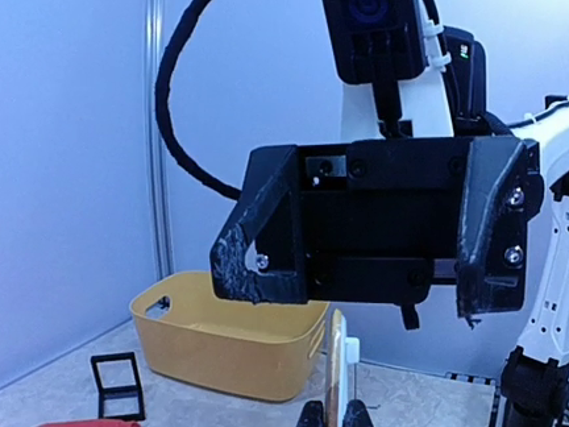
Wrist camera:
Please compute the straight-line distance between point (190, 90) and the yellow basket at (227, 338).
about 20.3 in
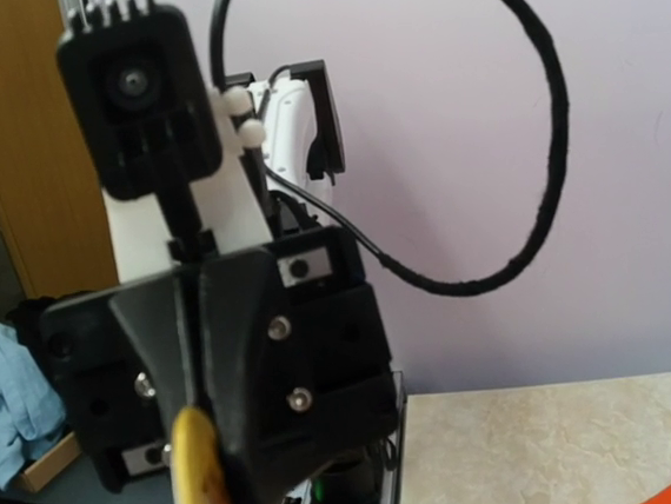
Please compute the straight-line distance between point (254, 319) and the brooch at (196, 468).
about 2.0 in
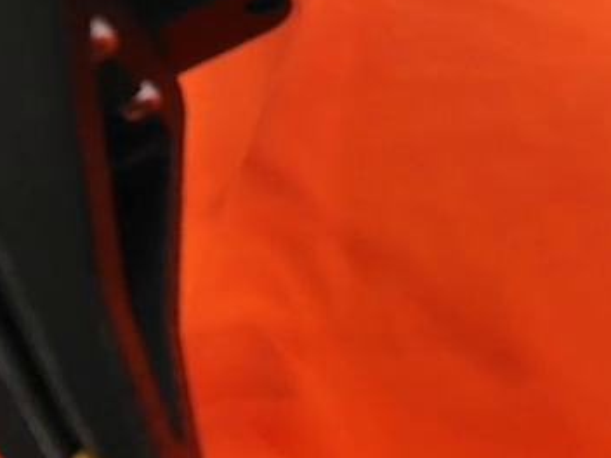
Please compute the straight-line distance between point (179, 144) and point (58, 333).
about 2.0 in
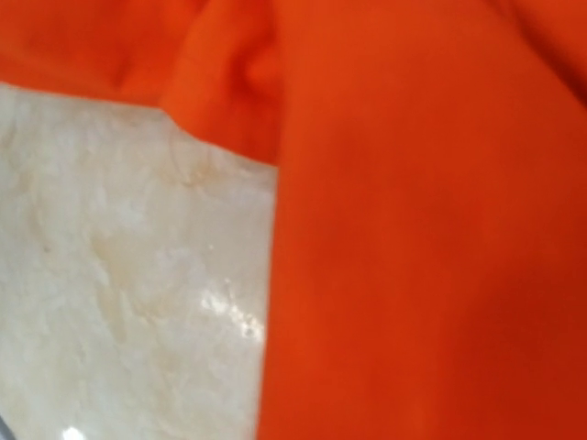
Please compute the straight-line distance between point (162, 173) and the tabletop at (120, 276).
about 1.8 in
